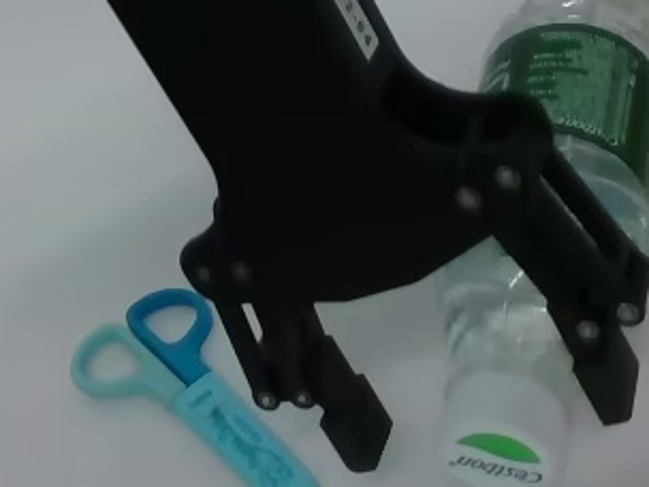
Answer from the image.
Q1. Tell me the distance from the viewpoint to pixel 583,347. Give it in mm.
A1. 289 millimeters

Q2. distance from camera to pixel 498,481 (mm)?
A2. 337 millimeters

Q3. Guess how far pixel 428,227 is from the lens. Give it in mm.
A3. 261 millimeters

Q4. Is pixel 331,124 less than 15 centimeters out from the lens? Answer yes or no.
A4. no

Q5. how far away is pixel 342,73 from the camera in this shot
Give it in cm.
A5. 24.4 centimeters

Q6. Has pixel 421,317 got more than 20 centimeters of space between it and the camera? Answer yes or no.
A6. yes

